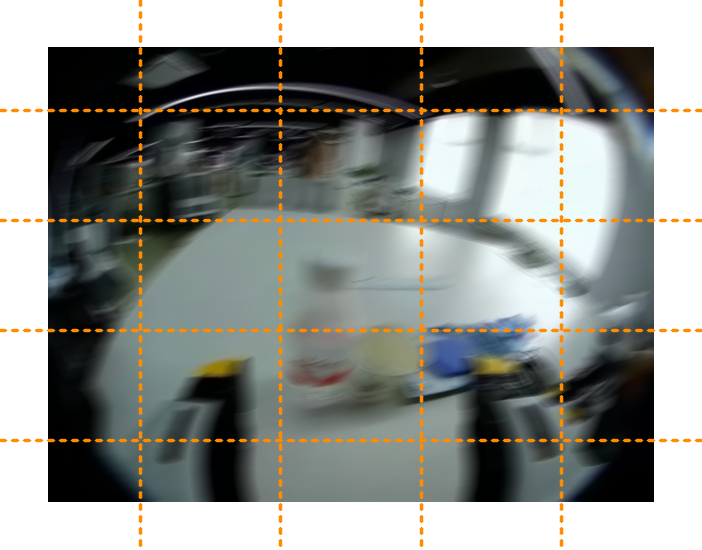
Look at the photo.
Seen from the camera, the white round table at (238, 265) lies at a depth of 39 cm.
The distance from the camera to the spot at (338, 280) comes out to 11 cm.
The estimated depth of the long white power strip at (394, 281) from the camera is 46 cm.
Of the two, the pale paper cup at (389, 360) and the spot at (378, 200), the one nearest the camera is the pale paper cup at (389, 360).
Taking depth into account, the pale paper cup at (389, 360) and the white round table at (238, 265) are 37 cm apart.
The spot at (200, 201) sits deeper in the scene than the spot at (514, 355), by 136 cm.
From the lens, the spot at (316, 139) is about 211 cm away.
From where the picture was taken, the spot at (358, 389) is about 19 cm away.
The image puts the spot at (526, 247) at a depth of 115 cm.
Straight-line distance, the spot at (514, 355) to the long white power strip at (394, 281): 32 cm.
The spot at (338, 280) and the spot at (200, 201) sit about 245 cm from each other.
